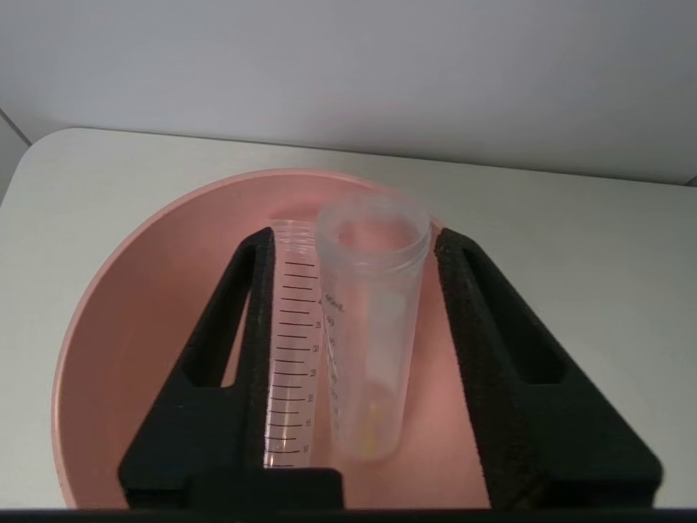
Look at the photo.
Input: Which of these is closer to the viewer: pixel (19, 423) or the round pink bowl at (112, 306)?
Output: The round pink bowl at (112, 306)
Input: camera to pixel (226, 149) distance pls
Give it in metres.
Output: Approximately 0.266 m
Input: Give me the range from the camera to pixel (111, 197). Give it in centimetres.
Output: Approximately 25.0 cm
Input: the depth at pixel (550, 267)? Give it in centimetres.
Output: Approximately 25.3 cm
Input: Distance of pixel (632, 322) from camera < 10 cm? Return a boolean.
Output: False
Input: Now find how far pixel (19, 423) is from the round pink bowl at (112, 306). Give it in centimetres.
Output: Approximately 9.8 cm
